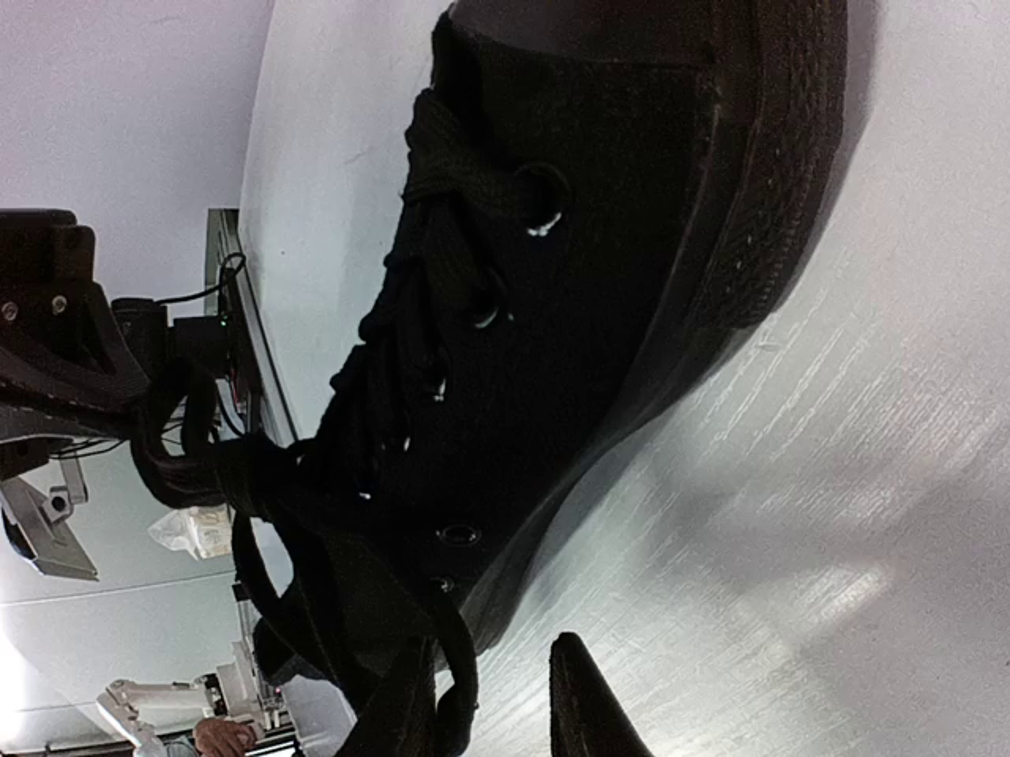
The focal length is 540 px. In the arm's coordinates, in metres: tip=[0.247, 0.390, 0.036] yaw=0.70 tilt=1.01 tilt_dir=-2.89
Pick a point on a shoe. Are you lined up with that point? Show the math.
Shoe: pixel (608, 216)
Spot straight below the gripper: (505, 651)
Error right in the picture: about 0.026 m
Error up in the picture: about 0.073 m
Picture right, in the arm's axes = (cos(yaw), sin(yaw)) = (cos(0.70), sin(0.70)) = (0.765, 0.644)
Picture up, in the arm's axes = (-sin(yaw), cos(yaw)) = (-0.644, 0.765)
Move = error right * picture right + error up * picture up = 0.026 * (0.765, 0.644) + 0.073 * (-0.644, 0.765) = (-0.027, 0.073) m
Goal = tip + move = (0.247, 0.390) + (-0.027, 0.073) = (0.220, 0.463) m
Length of the move = sqrt((-0.027)^2 + 0.073^2) = 0.078 m
Lined up (within 0.02 m)? 0.078 >= 0.02, so no
